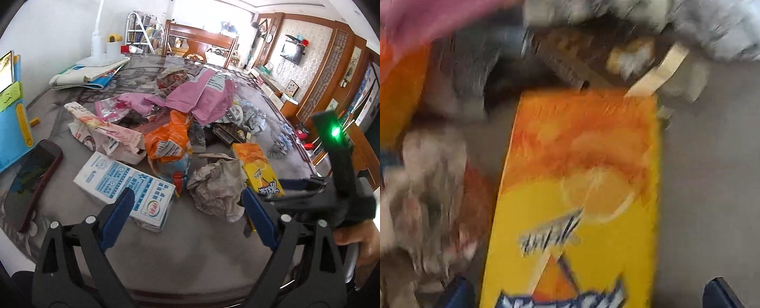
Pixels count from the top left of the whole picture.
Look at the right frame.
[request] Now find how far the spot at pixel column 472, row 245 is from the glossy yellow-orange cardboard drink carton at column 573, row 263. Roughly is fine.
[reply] I'd say 4cm.
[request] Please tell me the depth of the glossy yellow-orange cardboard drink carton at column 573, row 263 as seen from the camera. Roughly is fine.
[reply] Around 10cm.
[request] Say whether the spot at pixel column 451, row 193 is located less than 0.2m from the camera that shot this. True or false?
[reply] True
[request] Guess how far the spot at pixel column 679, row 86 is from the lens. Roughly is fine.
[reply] Close to 16cm.
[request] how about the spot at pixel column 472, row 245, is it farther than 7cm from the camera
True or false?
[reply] True
